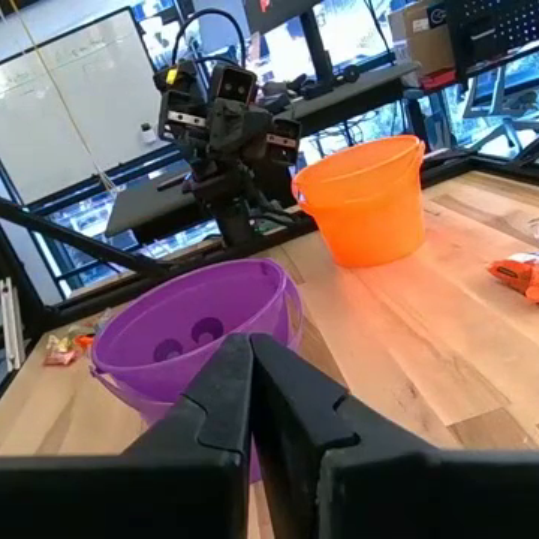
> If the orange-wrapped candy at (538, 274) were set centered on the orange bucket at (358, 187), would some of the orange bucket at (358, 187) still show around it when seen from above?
yes
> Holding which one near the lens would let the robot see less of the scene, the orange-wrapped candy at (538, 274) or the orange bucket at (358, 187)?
the orange bucket
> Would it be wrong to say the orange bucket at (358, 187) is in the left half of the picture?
yes
